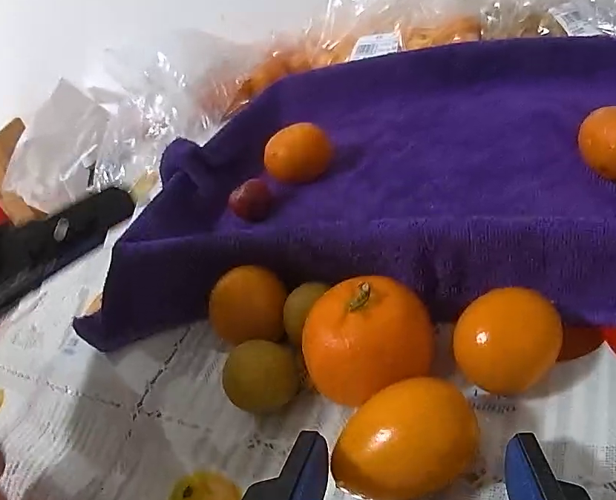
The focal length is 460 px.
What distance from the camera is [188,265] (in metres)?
0.208

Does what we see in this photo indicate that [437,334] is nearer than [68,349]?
Yes

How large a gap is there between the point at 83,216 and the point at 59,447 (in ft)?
0.395

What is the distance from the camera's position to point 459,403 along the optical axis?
0.346 ft

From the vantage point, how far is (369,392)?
0.419 feet

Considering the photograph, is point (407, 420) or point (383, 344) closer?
point (407, 420)

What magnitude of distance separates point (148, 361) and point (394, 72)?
0.821ft

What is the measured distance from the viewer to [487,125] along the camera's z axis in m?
0.249

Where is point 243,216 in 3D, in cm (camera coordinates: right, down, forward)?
(-3.7, -2.0, 25.9)

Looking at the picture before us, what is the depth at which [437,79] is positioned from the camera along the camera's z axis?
0.300m

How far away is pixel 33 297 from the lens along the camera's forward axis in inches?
14.44

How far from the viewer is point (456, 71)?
0.955 feet

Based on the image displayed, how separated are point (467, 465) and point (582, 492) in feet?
0.119

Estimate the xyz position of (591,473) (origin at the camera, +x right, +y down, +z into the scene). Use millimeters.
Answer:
(74, 59, 94)

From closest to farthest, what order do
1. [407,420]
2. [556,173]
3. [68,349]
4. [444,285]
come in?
1. [407,420]
2. [444,285]
3. [556,173]
4. [68,349]

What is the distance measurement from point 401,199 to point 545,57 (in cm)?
15.3

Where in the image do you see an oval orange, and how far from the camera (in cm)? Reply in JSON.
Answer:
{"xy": [404, 439], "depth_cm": 10.1}

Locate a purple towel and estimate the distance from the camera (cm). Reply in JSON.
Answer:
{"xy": [481, 164], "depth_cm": 21.7}

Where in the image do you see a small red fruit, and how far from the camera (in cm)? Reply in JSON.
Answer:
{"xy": [251, 198], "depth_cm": 25.3}

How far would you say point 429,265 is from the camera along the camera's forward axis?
14.5 cm
